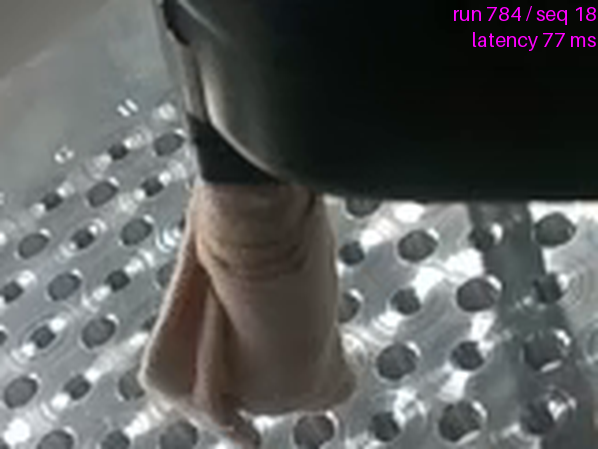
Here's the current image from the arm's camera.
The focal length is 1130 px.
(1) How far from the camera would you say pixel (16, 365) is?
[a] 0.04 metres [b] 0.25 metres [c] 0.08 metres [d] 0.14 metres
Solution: [b] 0.25 metres
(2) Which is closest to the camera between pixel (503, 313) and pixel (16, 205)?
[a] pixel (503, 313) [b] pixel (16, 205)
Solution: [a] pixel (503, 313)
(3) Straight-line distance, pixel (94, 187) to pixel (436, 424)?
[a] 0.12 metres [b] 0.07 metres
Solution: [a] 0.12 metres
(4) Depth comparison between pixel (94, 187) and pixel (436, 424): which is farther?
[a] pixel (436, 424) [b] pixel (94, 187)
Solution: [b] pixel (94, 187)
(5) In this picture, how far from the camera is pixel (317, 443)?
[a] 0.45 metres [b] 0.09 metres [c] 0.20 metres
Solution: [c] 0.20 metres
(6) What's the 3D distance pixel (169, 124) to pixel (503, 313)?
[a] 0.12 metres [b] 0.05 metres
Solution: [a] 0.12 metres
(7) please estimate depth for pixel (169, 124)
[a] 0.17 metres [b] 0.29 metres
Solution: [b] 0.29 metres
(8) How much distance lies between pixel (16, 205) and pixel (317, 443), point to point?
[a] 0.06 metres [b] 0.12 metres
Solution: [b] 0.12 metres
